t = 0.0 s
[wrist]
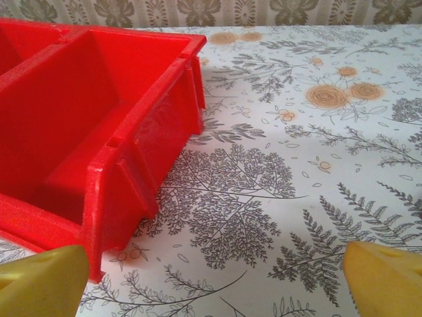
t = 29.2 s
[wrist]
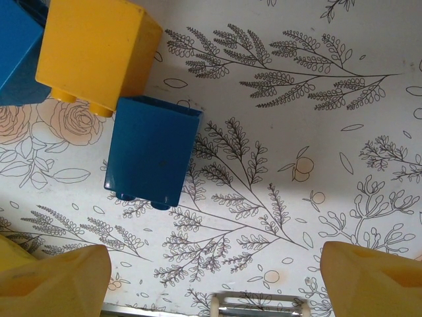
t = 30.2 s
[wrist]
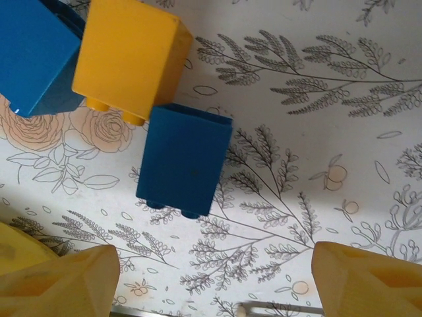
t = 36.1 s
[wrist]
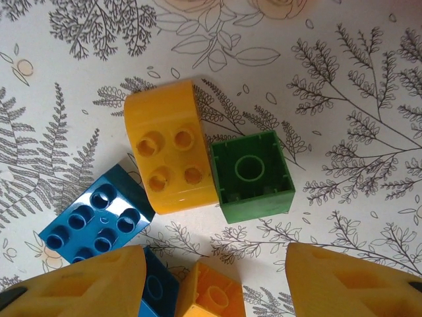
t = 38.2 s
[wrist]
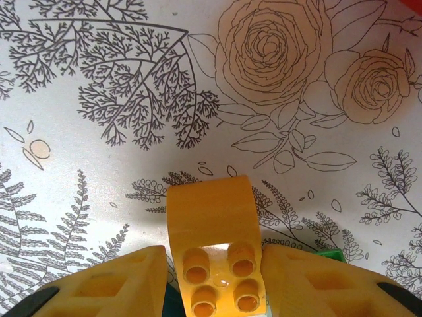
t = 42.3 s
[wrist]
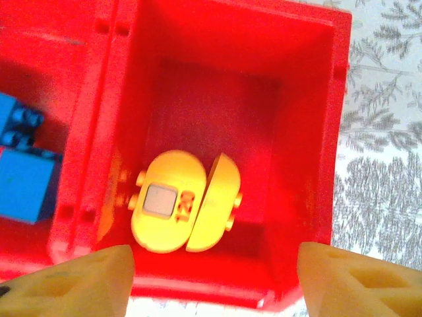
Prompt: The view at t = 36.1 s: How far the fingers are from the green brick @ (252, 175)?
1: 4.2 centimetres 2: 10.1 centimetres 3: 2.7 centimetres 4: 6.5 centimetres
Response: 1: 4.2 centimetres

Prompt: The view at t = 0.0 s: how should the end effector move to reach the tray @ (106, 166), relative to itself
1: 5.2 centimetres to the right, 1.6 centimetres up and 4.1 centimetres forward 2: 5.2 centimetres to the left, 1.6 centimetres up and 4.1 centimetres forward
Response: 2: 5.2 centimetres to the left, 1.6 centimetres up and 4.1 centimetres forward

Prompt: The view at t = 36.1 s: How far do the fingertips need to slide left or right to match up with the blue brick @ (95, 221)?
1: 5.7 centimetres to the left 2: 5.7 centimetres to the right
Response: 1: 5.7 centimetres to the left

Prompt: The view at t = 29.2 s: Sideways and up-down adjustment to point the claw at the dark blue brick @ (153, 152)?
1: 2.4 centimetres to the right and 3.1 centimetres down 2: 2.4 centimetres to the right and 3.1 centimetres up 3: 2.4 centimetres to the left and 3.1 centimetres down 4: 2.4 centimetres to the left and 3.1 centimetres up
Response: 4: 2.4 centimetres to the left and 3.1 centimetres up

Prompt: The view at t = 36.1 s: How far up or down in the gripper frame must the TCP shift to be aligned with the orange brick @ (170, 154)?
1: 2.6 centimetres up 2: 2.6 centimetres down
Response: 1: 2.6 centimetres up

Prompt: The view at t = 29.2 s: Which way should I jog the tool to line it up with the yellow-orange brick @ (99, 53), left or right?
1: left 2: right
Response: 1: left

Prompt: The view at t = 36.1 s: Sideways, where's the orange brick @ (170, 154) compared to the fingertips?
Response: 1.9 centimetres to the left.

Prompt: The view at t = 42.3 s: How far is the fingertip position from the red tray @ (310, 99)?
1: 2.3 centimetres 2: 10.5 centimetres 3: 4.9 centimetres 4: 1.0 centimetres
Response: 2: 10.5 centimetres

